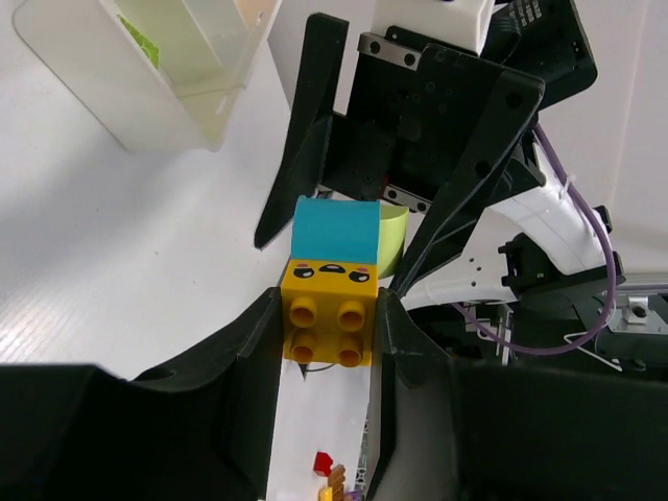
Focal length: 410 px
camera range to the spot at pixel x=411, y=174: 251 mm
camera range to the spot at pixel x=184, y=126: 322 mm
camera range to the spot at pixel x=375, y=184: 254 mm
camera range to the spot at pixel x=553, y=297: 495 mm
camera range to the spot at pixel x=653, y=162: 698 mm
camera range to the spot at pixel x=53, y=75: 309 mm
